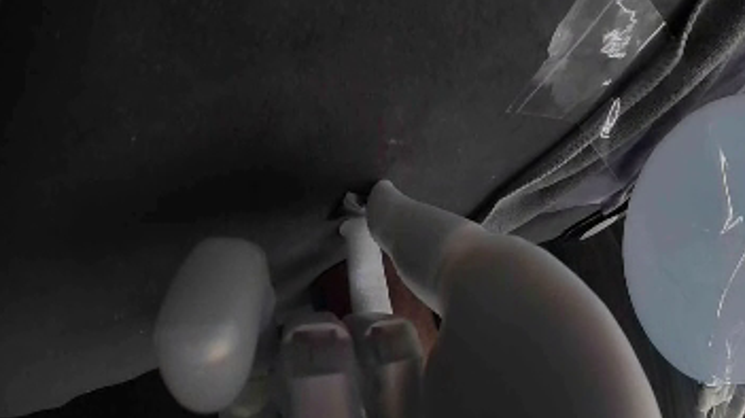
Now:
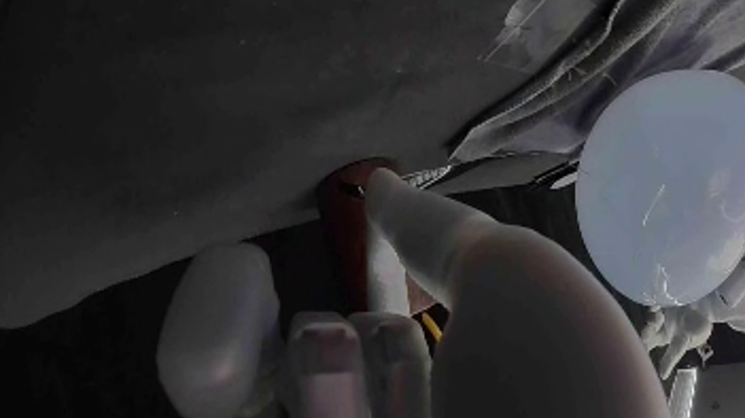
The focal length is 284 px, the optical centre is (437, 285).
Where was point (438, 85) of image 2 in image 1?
[453, 154]
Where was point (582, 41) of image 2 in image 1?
[643, 71]
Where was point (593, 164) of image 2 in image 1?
[647, 225]
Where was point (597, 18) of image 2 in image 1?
[665, 37]
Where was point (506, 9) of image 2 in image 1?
[550, 29]
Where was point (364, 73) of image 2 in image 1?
[339, 151]
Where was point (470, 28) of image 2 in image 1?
[496, 64]
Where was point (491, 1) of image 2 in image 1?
[529, 16]
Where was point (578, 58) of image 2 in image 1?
[637, 96]
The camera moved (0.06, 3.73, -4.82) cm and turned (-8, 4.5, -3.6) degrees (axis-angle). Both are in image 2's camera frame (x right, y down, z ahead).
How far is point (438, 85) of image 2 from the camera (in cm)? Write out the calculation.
Match in image 1: (453, 154)
Lens distortion: too large to triangulate
Depth: about 16.1 cm
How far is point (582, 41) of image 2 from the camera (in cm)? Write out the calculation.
Match in image 1: (643, 71)
Lens distortion: too large to triangulate
Depth: about 14.1 cm
